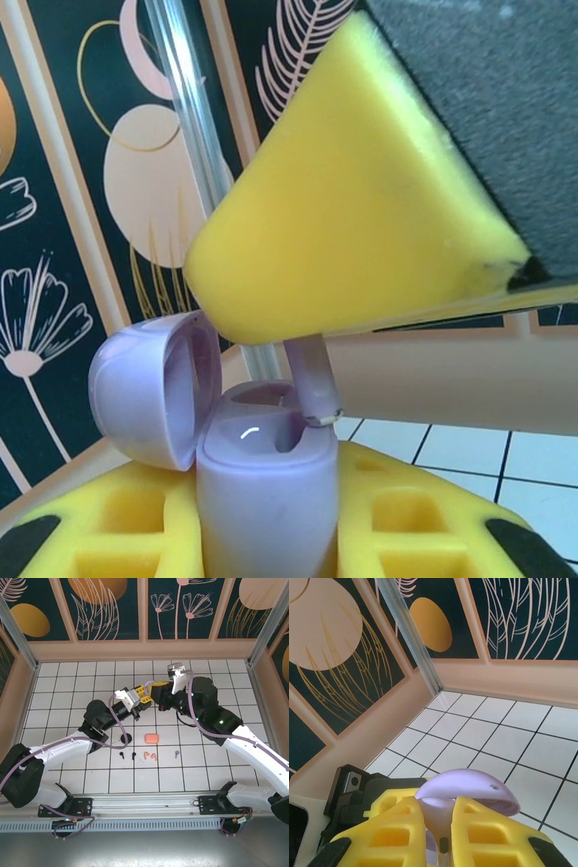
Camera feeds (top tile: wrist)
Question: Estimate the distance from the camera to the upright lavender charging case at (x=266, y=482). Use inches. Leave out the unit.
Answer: 2.3

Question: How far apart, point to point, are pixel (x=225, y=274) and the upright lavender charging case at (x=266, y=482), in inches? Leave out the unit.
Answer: 1.1

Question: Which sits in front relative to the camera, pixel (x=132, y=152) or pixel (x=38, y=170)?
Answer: pixel (x=38, y=170)

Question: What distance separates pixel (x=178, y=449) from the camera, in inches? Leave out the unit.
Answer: 2.6

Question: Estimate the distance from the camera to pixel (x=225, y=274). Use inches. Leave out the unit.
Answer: 2.5

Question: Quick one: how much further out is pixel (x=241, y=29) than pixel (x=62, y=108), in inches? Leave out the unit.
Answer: 4.3

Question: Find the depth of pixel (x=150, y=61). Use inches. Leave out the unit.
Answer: 28.4

